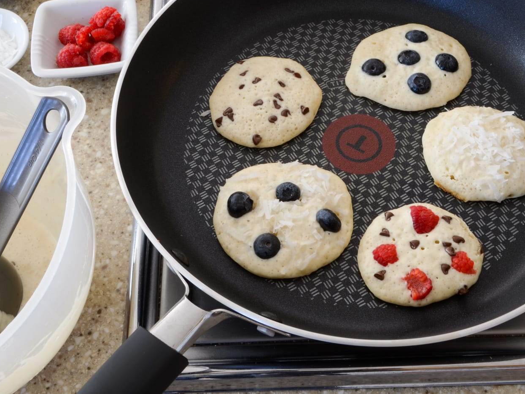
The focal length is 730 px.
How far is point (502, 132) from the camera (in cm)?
46.9
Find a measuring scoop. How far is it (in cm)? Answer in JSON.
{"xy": [6, 217], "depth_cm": 38.7}
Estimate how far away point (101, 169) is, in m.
0.483
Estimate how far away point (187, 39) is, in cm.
51.0
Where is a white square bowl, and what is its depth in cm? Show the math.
Position in the image: (81, 16)
Opposite edges: (30, 51), (137, 10)
Apparent span = sqrt((137 - 30)^2 + (51 - 10)^2) = 115 px
Real span: about 8.2 cm
Distance from the camera = focal length * real span / apparent span = 730 * 8.2 / 115 = 52.1 cm
